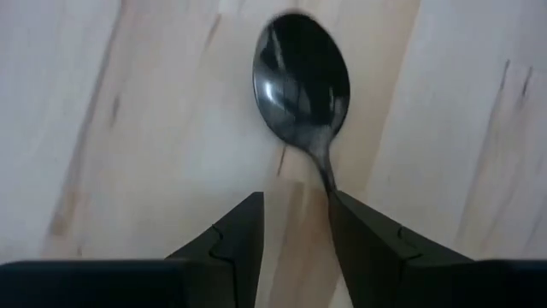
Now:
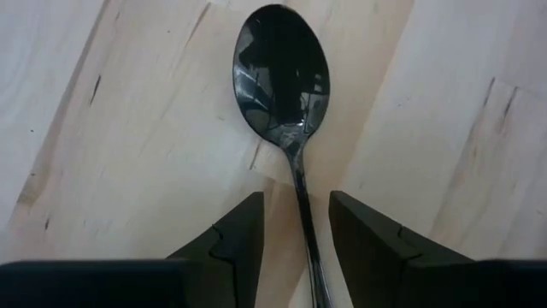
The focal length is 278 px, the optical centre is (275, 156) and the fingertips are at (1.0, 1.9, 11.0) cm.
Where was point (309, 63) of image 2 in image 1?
[329, 66]
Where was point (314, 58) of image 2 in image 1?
[334, 59]
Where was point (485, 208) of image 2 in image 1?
[511, 195]
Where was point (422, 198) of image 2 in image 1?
[448, 192]
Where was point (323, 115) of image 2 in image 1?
[345, 114]
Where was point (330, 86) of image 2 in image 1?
[350, 86]
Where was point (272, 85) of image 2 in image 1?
[293, 89]
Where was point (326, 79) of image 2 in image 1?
[346, 79]
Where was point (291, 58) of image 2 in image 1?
[312, 62]
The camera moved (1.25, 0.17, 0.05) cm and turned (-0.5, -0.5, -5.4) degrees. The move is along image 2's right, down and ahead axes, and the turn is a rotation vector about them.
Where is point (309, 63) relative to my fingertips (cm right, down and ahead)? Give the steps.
Same point in image 1: (329, 66)
Lens distortion: small
Without the rotation = (329, 66) rotated by (0.5, 0.5, 5.4) degrees = (340, 69)
Disparity in x = 340 - 309 = 31 px
Pixels from centre = 340 - 275 = 65 px
Depth = (focal length * move right - pixels from centre * move ahead) / disparity = (278 * 1.25 - 65 * 0.05) / 31 = (347.5 - 3.25) / 31 = 344.25 / 31 = 11.1 cm
Right of the camera = (x - centre x) * depth / focal length = (309 - 275) * 11.1 / 278 = 1.4 cm
Down from the camera = (y - centre y) * depth / focal length = (63 - 156) * 11.1 / 278 = -3.7 cm
From the fingertips = (right, down, depth) - fingertips = (1.4, -3.7, 11.1) - (1.0, 1.9, 11.0) = (0.4, -5.6, 0.1) cm
Between the fingers? no
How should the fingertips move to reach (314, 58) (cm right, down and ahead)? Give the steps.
Same point in image 1: (334, 59)
Lens distortion: small
Without the rotation = (334, 59) rotated by (0.5, 0.5, 5.4) degrees = (346, 62)
Disparity in x = 346 - 314 = 32 px
Pixels from centre = 346 - 275 = 71 px
Depth = (focal length * move right - pixels from centre * move ahead) / disparity = (278 * 1.25 - 71 * 0.05) / 32 = (347.5 - 3.55) / 32 = 343.95 / 32 = 10.7 cm
Right of the camera = (x - centre x) * depth / focal length = (314 - 275) * 10.7 / 278 = 1.5 cm
Down from the camera = (y - centre y) * depth / focal length = (58 - 156) * 10.7 / 278 = -3.8 cm
From the fingertips = (right, down, depth) - fingertips = (1.5, -3.8, 10.7) - (1.0, 1.9, 11.0) = (0.5, -5.7, -0.3) cm
Between the fingers? no
